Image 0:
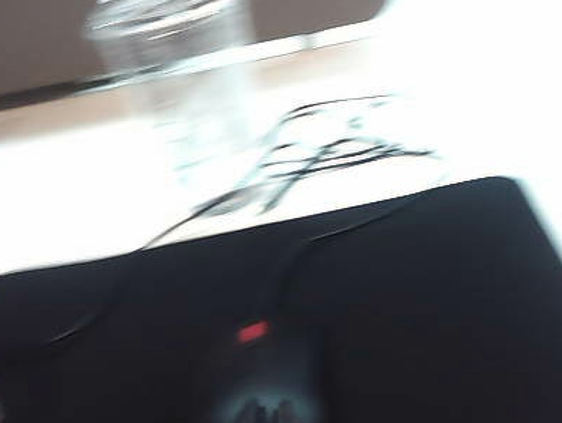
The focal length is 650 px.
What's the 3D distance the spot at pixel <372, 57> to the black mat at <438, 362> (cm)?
41.7 cm.
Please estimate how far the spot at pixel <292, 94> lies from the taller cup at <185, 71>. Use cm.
24.1 cm.
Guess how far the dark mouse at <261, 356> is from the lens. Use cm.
29.0 cm.
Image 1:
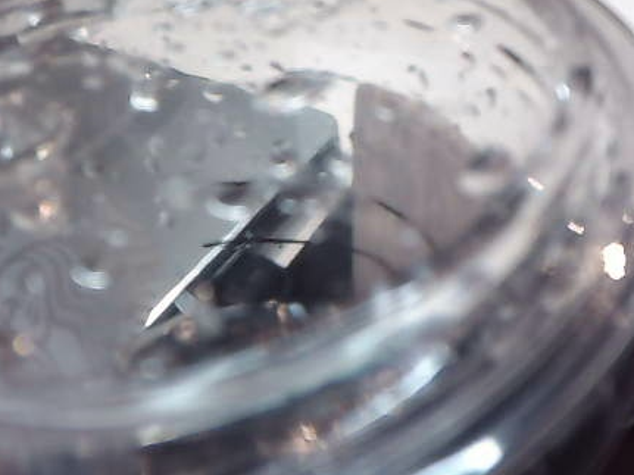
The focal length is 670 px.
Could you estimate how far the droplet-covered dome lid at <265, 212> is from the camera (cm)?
21.6 cm.
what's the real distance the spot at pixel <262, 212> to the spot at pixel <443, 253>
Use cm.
5.9 cm.
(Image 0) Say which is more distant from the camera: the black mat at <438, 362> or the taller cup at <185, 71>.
The taller cup.
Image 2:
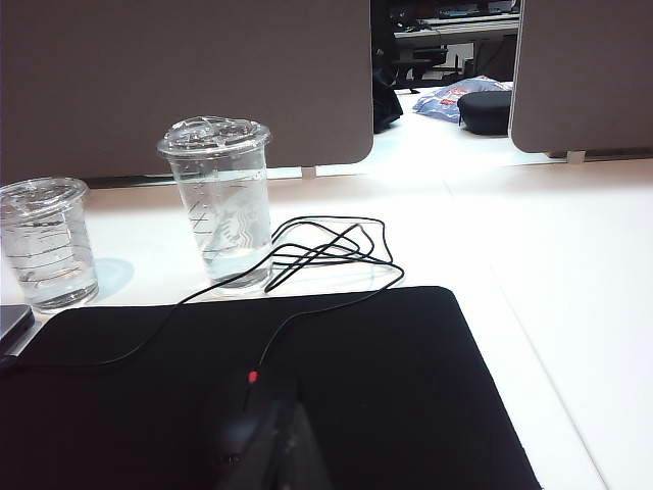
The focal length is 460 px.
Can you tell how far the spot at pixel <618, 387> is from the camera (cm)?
30.9 cm.
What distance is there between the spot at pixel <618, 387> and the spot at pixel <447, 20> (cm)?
403.5 cm.
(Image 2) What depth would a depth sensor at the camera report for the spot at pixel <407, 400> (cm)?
30.4 cm.
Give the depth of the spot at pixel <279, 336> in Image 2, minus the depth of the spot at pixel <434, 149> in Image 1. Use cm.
13.5 cm.
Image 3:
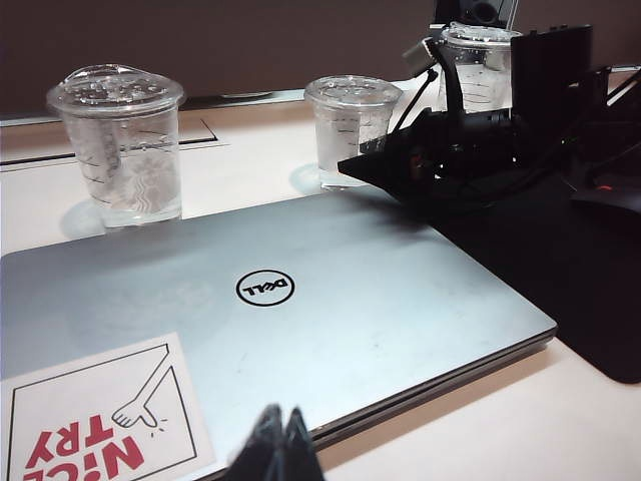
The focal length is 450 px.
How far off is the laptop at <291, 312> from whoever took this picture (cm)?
29.7 cm.
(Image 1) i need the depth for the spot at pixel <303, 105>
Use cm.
26.0 cm.
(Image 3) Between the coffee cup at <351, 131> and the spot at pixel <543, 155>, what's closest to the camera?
The spot at pixel <543, 155>.
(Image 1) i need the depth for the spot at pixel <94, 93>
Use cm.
27.5 cm.
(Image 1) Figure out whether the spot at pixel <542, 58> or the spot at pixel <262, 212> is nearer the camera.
The spot at pixel <262, 212>.
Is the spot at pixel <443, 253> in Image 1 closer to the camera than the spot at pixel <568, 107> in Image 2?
Yep.
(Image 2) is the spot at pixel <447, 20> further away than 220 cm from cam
Yep.
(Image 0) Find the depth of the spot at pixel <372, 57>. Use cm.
64.3 cm.
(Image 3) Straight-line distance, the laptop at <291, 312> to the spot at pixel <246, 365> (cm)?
5.1 cm.
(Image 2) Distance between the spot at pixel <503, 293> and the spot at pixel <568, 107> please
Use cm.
39.0 cm.
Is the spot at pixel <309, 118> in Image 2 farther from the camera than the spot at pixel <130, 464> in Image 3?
Yep.
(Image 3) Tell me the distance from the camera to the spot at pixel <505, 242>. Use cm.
41.0 cm.
